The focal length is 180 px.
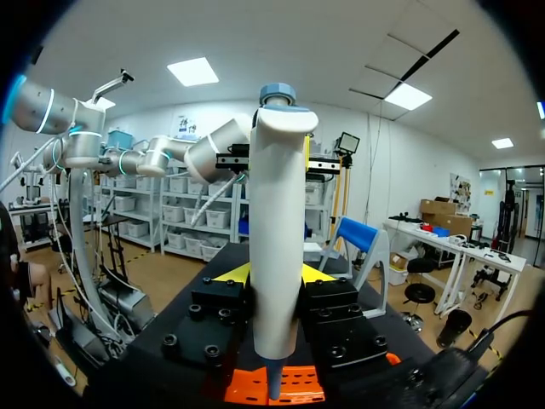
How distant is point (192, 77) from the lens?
1.91m

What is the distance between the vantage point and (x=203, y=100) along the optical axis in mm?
2679

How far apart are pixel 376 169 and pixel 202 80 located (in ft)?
10.17

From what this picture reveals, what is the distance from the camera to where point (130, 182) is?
2.40 m

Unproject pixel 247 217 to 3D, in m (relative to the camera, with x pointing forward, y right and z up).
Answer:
(2.581, -0.420, -0.266)

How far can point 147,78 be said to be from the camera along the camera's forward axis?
5.545 feet

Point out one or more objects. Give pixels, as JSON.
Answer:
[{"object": "pipette", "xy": [277, 247]}]

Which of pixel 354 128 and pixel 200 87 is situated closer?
pixel 200 87

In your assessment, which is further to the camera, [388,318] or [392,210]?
[392,210]

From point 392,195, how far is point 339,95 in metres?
1.91

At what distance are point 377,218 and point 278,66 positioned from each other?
2769mm

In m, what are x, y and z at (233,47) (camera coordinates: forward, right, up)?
(1.390, -0.462, 1.652)

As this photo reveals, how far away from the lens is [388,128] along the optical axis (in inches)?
104.80

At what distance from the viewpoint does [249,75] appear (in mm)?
1994

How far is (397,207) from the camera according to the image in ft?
8.89

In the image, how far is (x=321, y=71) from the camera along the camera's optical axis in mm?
1771

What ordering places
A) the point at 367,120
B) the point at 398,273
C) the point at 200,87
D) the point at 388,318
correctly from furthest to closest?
the point at 367,120 > the point at 200,87 > the point at 398,273 > the point at 388,318

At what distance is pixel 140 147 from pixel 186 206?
51.84 inches
